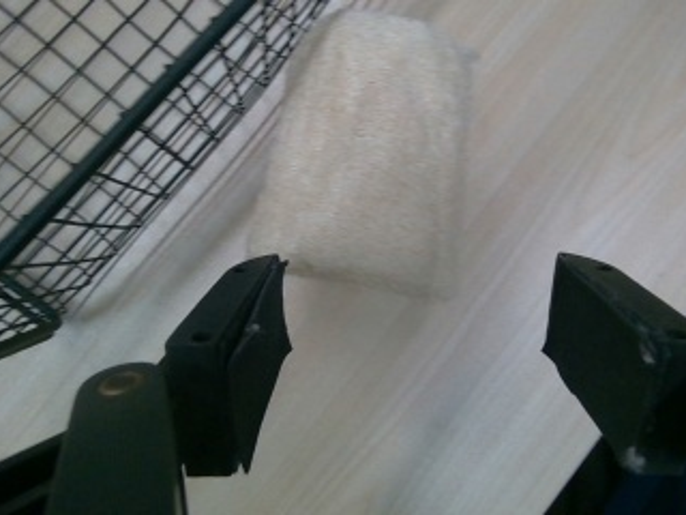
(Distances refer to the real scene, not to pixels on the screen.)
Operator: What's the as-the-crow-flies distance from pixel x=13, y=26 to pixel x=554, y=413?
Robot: I get 10.0 inches.
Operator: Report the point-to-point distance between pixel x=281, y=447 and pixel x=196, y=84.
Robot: About 5.6 inches, straight-line.
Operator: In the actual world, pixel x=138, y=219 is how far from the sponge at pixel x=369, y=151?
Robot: Looks like 3.6 inches.
